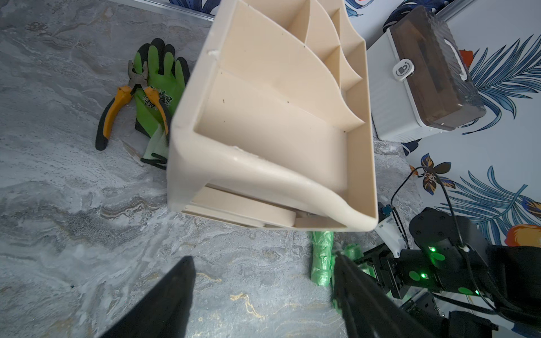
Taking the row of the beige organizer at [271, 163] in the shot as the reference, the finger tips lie below it.
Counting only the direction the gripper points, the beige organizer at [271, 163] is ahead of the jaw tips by 1.6 cm.
